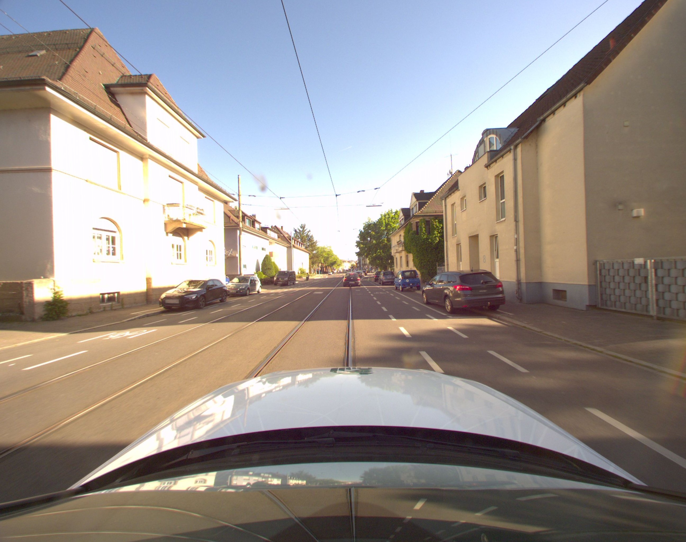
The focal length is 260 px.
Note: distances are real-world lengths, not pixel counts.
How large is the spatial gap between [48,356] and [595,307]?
1464cm

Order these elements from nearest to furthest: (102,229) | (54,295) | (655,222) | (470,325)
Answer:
(470,325), (655,222), (54,295), (102,229)

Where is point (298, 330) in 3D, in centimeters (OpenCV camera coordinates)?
(-131, 160, 685)

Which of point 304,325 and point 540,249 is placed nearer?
point 304,325

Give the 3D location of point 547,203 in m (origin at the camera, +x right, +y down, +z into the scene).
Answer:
(7.62, -2.48, 9.77)

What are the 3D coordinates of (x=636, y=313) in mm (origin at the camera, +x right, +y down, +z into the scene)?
(8188, 1233, 7273)

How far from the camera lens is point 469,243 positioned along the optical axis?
15.0m

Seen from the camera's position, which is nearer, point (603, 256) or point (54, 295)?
point (603, 256)

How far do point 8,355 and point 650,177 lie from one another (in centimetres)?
1817

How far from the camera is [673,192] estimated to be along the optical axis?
8.17 meters

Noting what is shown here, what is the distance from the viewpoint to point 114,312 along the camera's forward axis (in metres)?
11.7

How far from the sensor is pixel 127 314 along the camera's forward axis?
11049mm

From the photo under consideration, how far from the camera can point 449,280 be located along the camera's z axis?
9427mm

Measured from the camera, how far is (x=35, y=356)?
5563mm

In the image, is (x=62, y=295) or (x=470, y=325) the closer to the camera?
(x=470, y=325)

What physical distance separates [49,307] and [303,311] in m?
9.41

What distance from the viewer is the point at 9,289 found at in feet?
32.4

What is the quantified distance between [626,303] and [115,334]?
1464 cm

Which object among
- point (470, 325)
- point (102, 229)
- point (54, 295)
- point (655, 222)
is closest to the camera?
point (470, 325)

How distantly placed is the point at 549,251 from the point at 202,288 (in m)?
15.6

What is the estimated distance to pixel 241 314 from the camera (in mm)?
9652

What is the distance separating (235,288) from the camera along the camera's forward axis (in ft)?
61.0

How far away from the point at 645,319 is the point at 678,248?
3.78 meters
